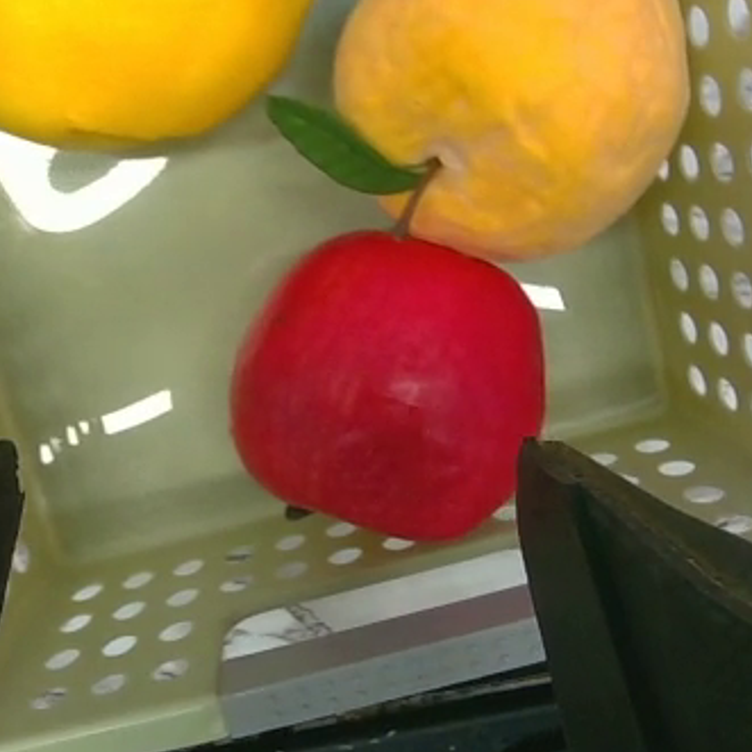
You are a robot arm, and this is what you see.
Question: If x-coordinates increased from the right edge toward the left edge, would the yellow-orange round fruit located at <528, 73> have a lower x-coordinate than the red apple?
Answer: yes

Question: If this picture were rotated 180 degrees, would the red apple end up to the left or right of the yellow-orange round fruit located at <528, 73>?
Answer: right

